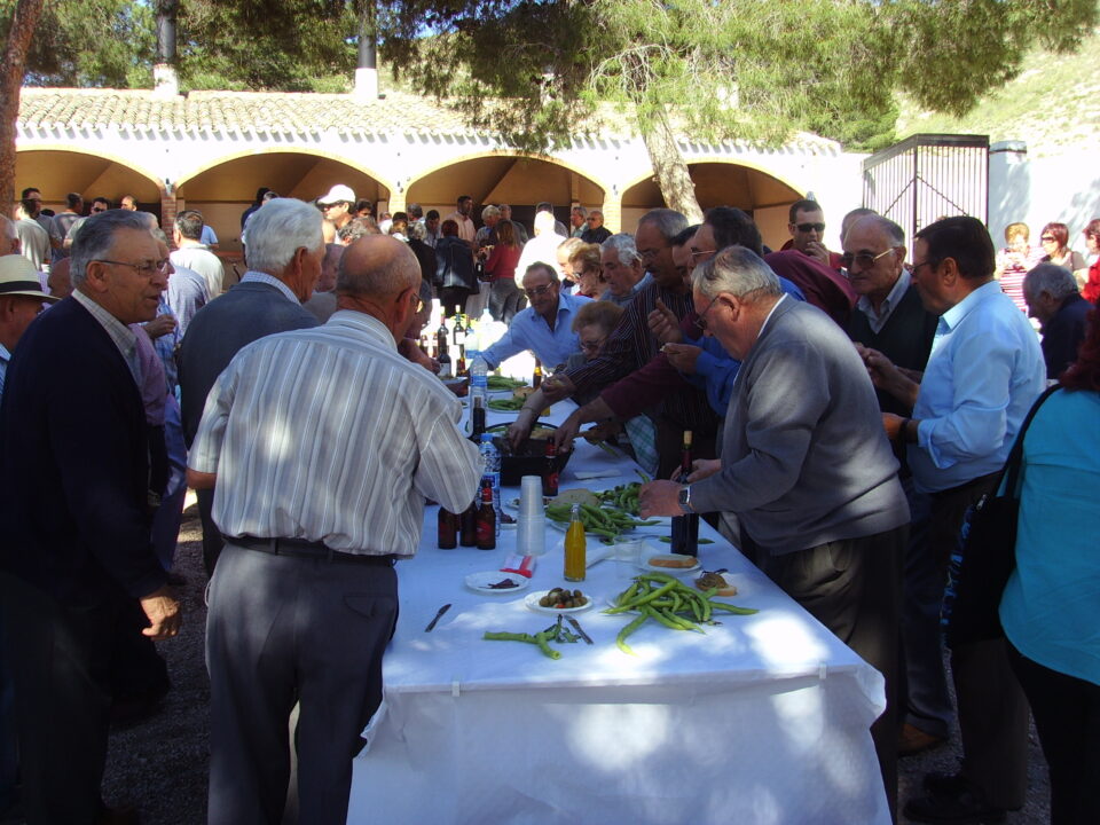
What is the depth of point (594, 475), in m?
4.308
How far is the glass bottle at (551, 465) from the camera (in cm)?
399.5
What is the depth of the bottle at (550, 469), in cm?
399.5
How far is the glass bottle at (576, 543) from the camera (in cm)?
323.2
